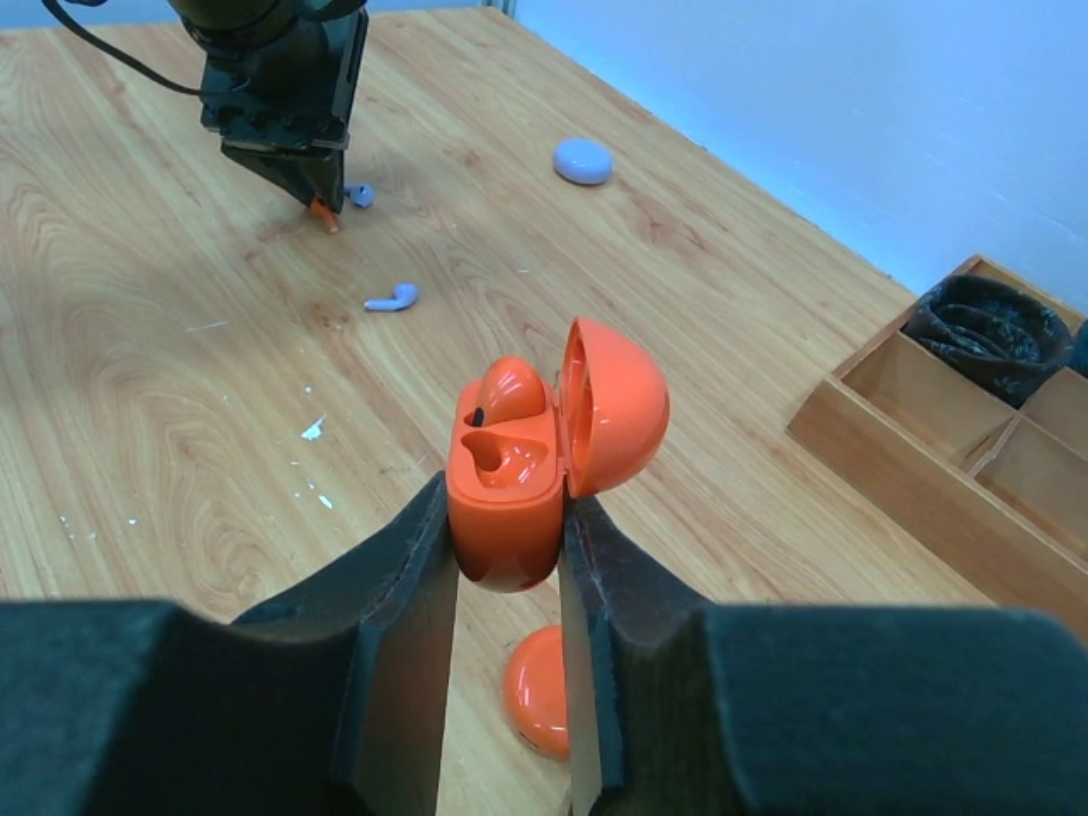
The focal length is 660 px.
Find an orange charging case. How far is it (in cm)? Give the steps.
Position in the image: (583, 437)
Endpoints: (454, 541), (629, 342)
Span in the image = sqrt((629 - 454)**2 + (541 - 342)**2) = 265 px
Physical span ~ 4.8 cm
Depth = focal length * physical span / span in the image = 660 * 4.8 / 265 = 12.0 cm
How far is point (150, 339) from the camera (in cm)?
34.4
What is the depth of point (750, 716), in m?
0.03
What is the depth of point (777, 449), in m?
0.39
